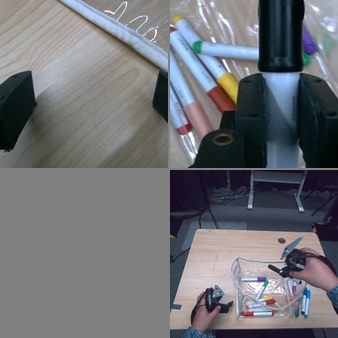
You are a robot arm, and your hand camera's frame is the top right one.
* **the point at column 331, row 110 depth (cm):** 7.9
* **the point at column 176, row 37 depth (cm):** 30.4
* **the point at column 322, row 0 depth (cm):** 32.9
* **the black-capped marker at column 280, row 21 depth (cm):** 10.1
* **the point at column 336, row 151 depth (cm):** 7.7
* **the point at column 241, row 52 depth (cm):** 30.5
